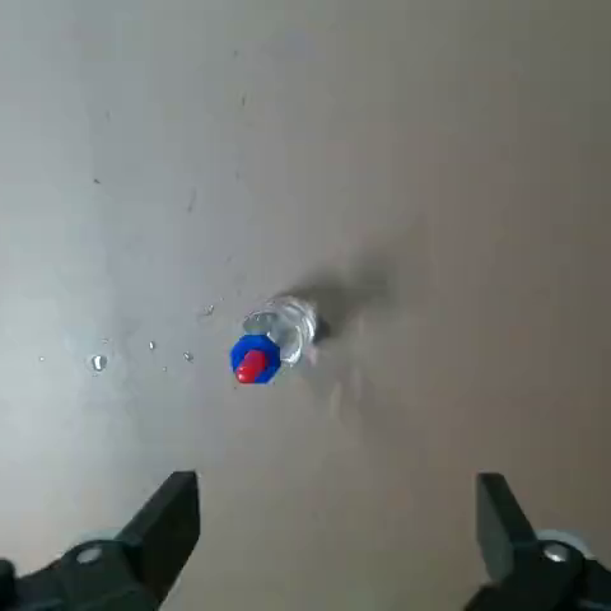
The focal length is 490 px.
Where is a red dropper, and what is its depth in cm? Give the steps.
Position in the image: (255, 363)
Endpoints: (239, 381), (264, 351)
Size in pixels = √((264 − 239)² + (381 − 351)²) = 39 px
True size ≈ 2.6 cm
Depth = focal length × true size ÷ size in pixels = 490 × 2.6 ÷ 39 = 32.7 cm
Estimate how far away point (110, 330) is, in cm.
45.7
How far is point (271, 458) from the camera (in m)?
0.48
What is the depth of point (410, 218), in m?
0.42
